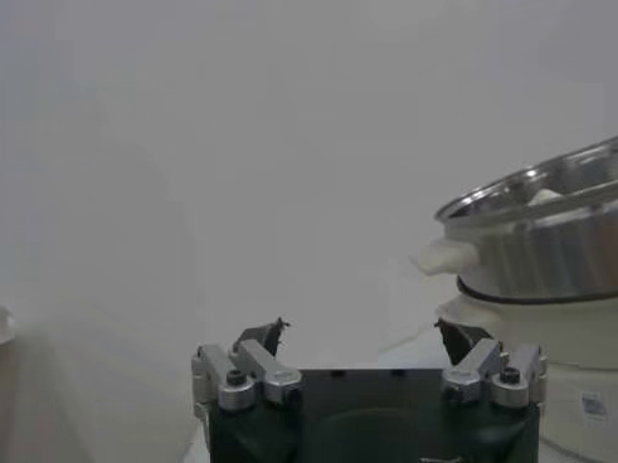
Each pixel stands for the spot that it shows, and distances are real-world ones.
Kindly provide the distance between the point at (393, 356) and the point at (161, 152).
19.0 in
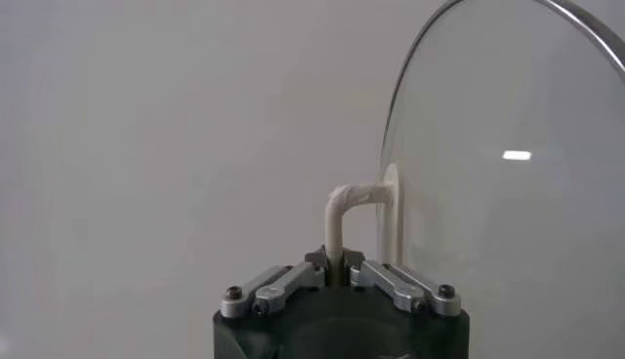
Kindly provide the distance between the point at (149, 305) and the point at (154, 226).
5.2 in
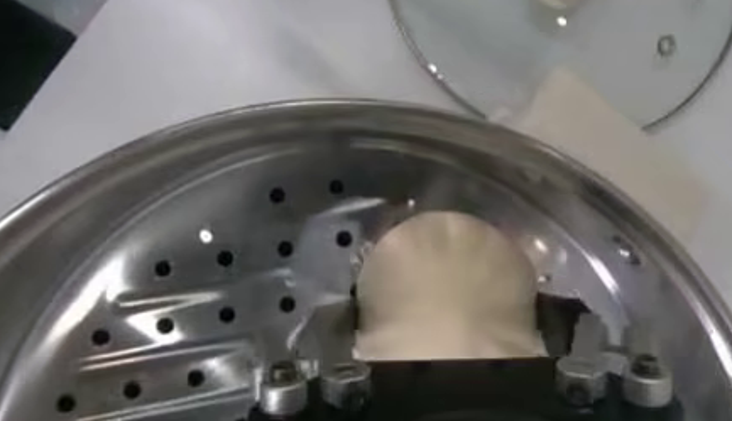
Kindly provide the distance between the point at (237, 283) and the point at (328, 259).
1.7 in
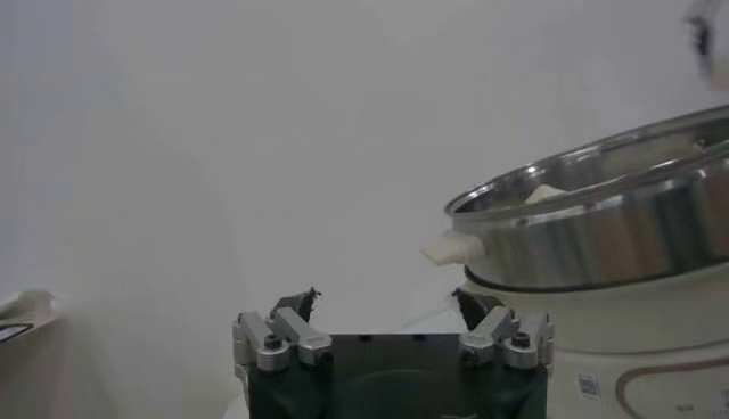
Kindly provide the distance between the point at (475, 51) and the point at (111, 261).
28.2 in
